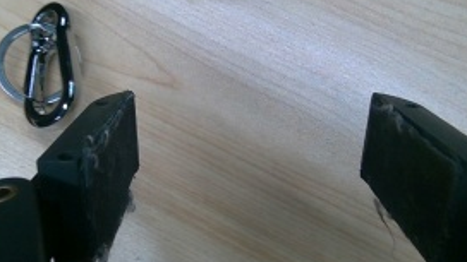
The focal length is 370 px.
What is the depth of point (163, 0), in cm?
14.4
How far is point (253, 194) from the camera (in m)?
0.128
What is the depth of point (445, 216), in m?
0.070
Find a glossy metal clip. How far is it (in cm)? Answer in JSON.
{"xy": [45, 107], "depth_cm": 13.4}
